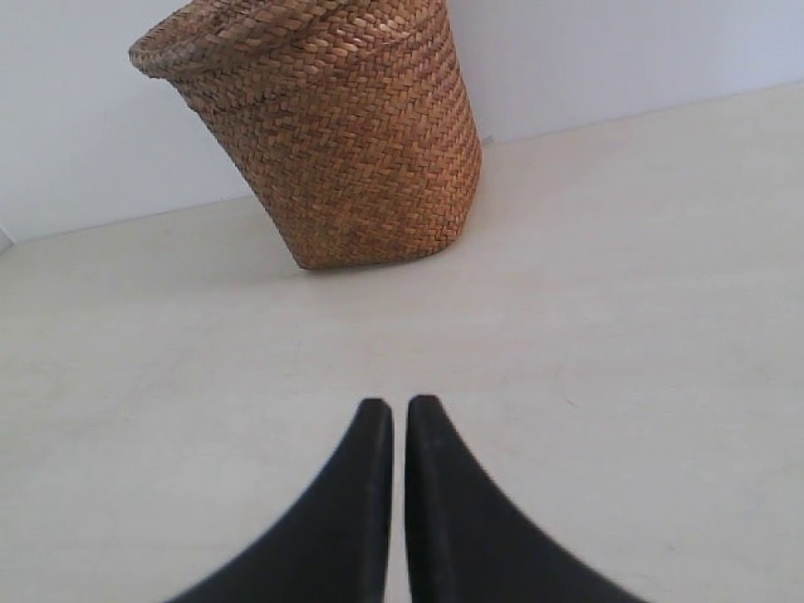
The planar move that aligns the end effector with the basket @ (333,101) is 42 mm to the left and 35 mm up.
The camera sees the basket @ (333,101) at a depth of 433 mm.
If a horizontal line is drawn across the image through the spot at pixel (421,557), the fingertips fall above it.
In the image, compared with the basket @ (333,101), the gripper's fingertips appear lower.
